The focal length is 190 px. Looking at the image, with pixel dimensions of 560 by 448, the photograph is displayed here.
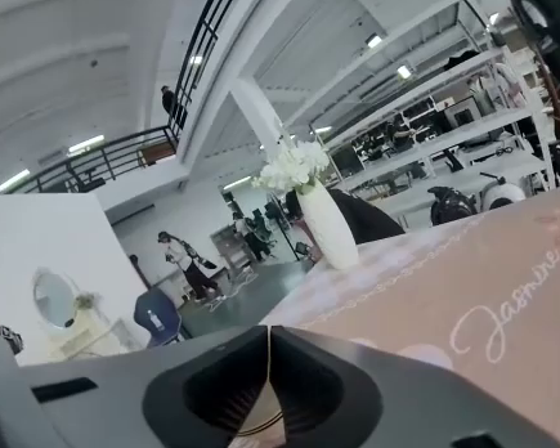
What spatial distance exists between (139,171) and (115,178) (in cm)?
51.8

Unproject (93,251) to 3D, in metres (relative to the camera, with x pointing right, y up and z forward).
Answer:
(-1.909, -0.270, 1.501)

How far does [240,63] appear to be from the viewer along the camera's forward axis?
5.622 ft

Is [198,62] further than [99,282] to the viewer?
Yes

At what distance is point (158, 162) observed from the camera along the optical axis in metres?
3.660

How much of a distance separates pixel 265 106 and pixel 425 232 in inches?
84.92

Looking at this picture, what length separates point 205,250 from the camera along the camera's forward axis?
4797 mm

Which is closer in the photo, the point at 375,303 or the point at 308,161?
the point at 375,303

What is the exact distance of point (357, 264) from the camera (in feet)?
1.245

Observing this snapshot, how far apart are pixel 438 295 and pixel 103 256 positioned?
2.442m

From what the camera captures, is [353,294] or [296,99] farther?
[296,99]

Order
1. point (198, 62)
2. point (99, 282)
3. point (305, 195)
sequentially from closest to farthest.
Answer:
point (305, 195)
point (99, 282)
point (198, 62)

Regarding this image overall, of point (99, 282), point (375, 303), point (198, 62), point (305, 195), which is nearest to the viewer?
point (375, 303)

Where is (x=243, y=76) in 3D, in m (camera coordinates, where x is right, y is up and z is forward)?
(-0.393, 1.671, 1.884)

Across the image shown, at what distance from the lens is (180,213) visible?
4.630 m

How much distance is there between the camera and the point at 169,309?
1.632 m

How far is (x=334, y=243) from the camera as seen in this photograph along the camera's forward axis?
382mm

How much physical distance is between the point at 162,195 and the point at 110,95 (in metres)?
3.671

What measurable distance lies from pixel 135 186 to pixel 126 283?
2340 mm

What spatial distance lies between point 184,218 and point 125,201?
1.731 metres

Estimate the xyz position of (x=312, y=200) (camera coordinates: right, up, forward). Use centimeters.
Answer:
(6.3, 4.7, 37.7)

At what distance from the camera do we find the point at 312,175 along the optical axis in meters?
0.367

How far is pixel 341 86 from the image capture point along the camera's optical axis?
153.2cm
